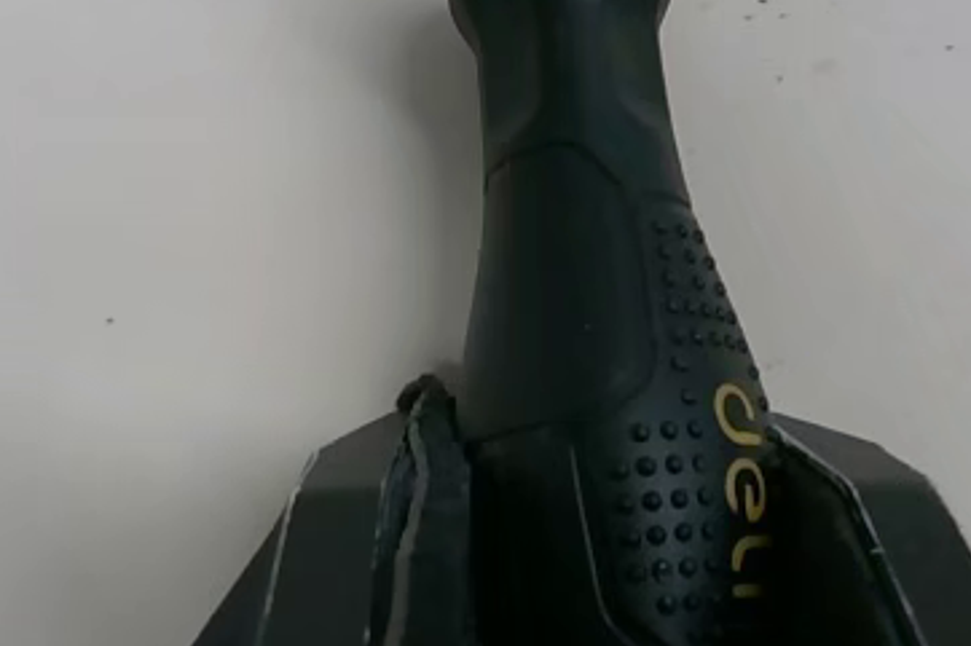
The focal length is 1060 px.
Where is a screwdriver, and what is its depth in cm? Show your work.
Location: (610, 392)
Endpoints: (468, 341), (735, 316)
Size in the image = sqrt((735 - 468)**2 + (341 - 316)**2) = 268 px
Real size ~ 2.2 cm
Distance from the camera = focal length * real size / size in the image = 1060 * 2.2 / 268 = 8.7 cm
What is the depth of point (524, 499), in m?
0.080
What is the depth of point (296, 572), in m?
0.065
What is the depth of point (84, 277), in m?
0.102
